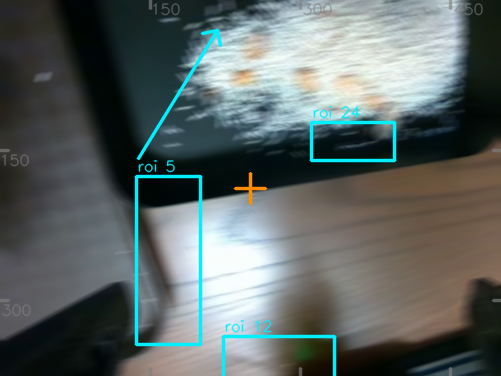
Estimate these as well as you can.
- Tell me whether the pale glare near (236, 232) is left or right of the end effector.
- left
